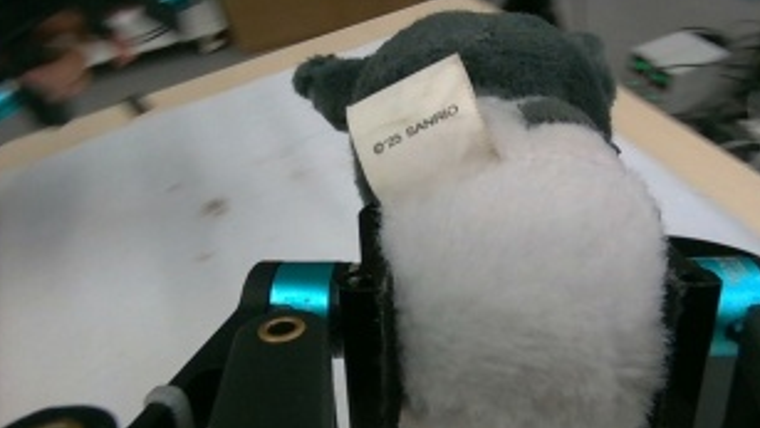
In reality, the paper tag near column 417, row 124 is two centimetres wide.
